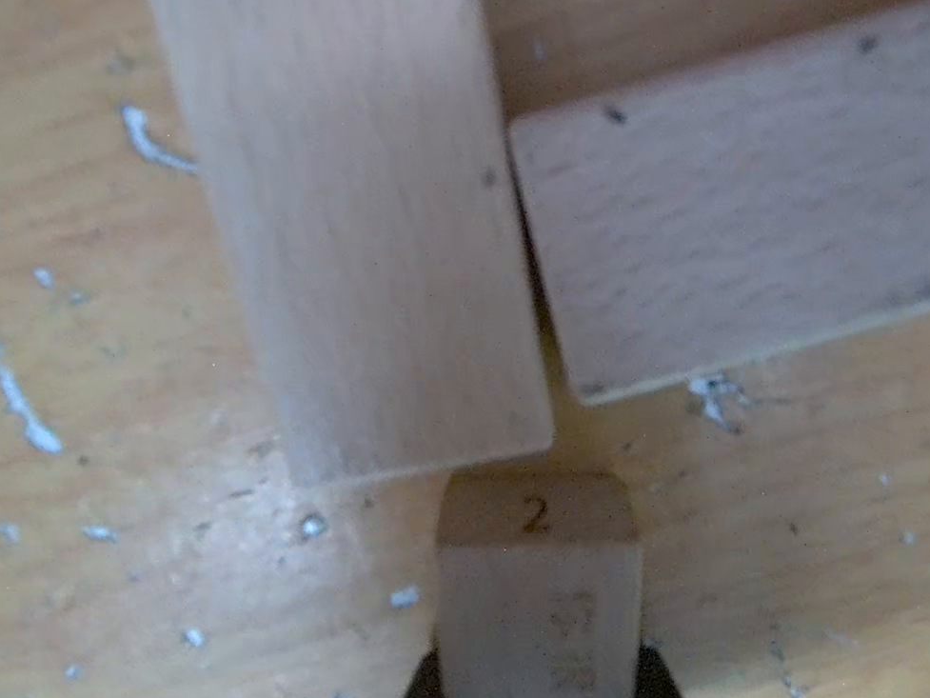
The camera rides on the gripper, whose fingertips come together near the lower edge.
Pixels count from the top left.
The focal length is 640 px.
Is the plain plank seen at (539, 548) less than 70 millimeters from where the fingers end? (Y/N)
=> Y
